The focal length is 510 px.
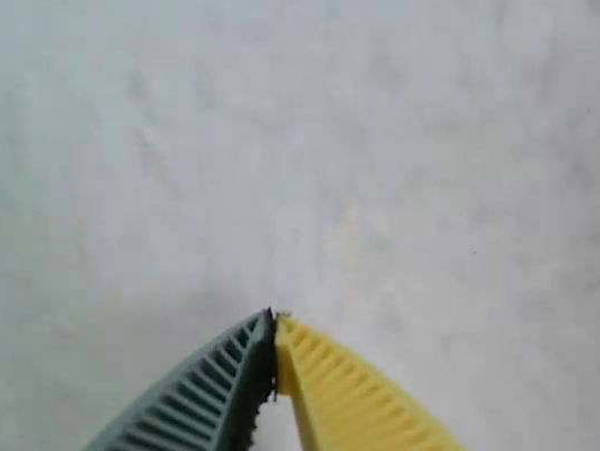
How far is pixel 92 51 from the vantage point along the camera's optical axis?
173 millimetres

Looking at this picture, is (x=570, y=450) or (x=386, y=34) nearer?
(x=570, y=450)

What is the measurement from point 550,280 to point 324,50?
0.326ft

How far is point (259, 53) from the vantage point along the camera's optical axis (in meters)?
0.170

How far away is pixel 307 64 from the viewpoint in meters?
0.168

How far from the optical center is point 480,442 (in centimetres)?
13.2

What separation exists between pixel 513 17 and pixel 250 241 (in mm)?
113

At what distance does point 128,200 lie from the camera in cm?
15.6

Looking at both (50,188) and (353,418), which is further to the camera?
(50,188)

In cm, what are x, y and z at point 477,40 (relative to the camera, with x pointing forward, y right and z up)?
(16.7, 5.7, 6.0)

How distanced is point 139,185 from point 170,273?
0.098ft

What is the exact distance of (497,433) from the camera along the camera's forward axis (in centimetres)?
13.3

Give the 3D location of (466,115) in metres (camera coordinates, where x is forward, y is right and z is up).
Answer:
(0.159, 0.052, 0.034)

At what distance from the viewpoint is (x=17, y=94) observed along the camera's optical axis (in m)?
0.169

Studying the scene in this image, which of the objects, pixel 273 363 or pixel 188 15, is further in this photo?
pixel 188 15

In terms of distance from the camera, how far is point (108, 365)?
14.2 centimetres

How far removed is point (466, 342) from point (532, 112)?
74 mm

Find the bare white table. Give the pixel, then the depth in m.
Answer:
(305, 133), 0.161 m
